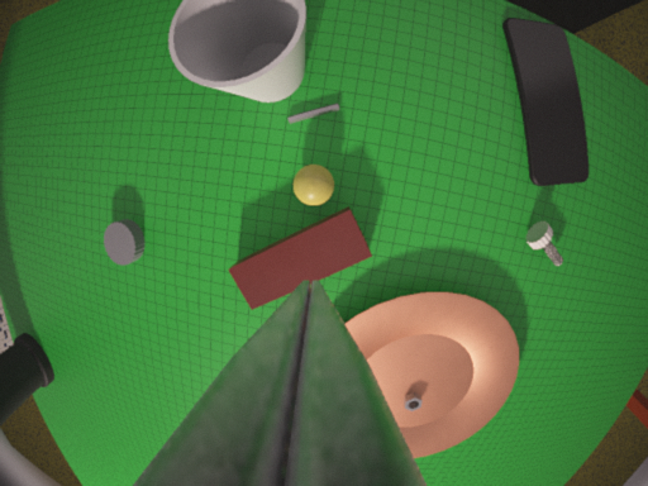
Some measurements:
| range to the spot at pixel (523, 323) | 242 mm |
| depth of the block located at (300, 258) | 216 mm |
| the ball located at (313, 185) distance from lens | 197 mm |
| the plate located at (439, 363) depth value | 251 mm |
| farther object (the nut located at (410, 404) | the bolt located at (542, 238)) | the nut |
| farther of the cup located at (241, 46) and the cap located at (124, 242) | the cap |
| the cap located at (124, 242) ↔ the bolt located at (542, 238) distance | 349 mm |
